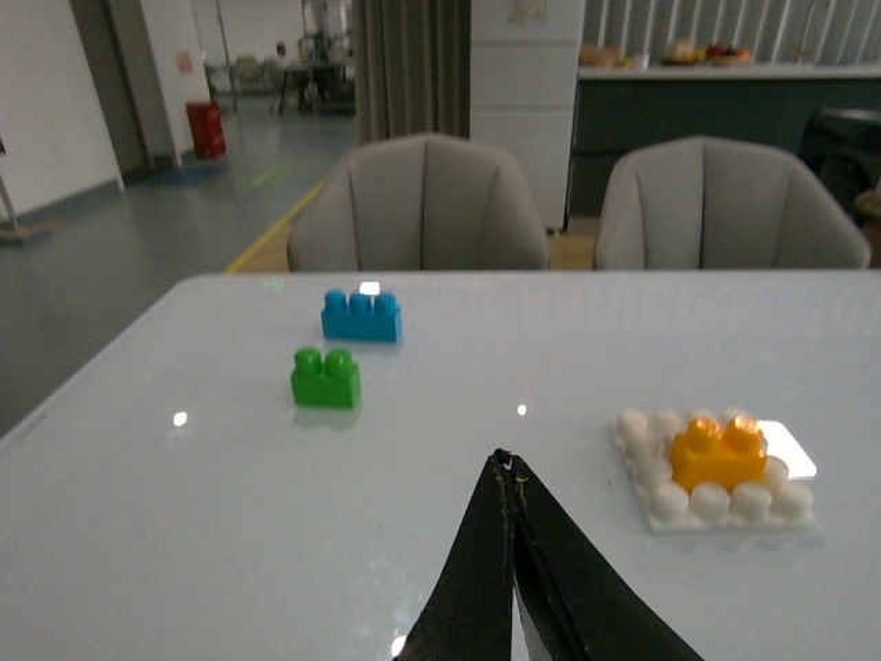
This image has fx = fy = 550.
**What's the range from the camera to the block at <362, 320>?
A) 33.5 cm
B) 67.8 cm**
B

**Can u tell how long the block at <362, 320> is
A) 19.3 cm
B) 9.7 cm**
B

